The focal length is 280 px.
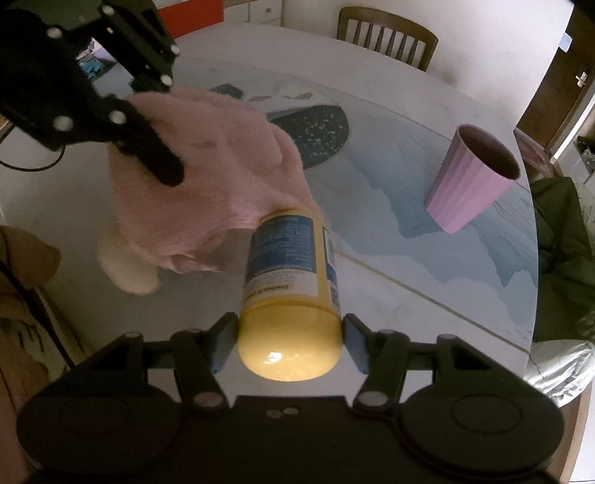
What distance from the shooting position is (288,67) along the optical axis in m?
0.451

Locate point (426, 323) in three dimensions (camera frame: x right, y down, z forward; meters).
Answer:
(0.114, 0.071, 0.221)

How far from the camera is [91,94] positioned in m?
0.081

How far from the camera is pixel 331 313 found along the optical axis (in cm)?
13.3

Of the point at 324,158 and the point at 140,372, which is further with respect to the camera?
the point at 324,158

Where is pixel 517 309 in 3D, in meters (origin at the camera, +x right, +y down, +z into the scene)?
(0.247, 0.072, 0.234)

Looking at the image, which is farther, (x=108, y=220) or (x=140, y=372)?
(x=108, y=220)

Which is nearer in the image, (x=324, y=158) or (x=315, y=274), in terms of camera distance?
(x=315, y=274)

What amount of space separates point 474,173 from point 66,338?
0.387 meters

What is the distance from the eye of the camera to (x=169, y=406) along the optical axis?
48 millimetres

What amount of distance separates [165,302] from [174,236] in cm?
8.9

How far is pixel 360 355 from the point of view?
10.5cm

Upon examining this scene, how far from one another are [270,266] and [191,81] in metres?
0.428

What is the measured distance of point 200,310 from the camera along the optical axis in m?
0.210

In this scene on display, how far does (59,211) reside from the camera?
0.802ft

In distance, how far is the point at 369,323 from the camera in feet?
0.713

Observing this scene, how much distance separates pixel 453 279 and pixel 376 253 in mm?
87

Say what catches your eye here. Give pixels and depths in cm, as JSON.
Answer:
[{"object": "wooden chair", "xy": [392, 23], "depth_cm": 89.2}, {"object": "yellow container", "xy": [290, 298], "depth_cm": 13.1}, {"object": "table", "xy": [391, 283], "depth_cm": 23.9}, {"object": "ribbed purple cup", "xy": [472, 182], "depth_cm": 21.0}, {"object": "pink fluffy cloth", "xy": [208, 174], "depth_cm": 13.9}]
